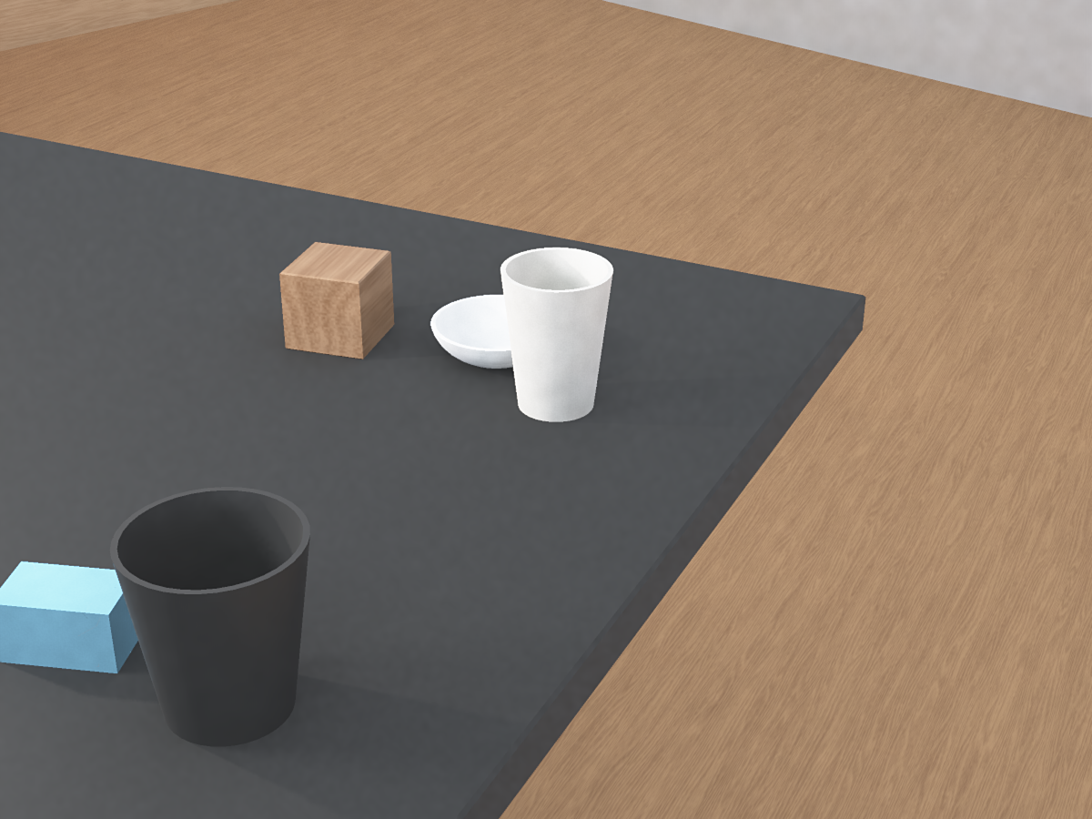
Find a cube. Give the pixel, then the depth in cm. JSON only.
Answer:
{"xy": [338, 299], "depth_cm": 102.8}

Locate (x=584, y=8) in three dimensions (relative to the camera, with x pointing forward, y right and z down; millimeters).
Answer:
(4818, 116, -1206)

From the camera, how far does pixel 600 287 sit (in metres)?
0.931

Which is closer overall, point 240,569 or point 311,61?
point 240,569

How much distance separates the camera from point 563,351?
94.3 centimetres

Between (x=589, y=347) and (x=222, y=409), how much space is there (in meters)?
0.230

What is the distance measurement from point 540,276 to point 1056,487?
1594 mm

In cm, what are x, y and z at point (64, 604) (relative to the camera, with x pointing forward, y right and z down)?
(74.4, -22.4, 9.1)

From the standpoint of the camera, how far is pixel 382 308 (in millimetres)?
1065

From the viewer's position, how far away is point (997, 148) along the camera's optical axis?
12.153ft

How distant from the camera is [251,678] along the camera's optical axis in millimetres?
689

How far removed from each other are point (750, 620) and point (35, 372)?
1.237 meters

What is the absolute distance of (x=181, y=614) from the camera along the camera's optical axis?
661 mm

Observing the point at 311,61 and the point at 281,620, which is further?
the point at 311,61

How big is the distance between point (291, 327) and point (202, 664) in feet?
1.330

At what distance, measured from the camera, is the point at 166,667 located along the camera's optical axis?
2.248 ft

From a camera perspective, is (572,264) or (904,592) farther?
(904,592)

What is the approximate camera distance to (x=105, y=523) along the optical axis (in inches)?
34.20
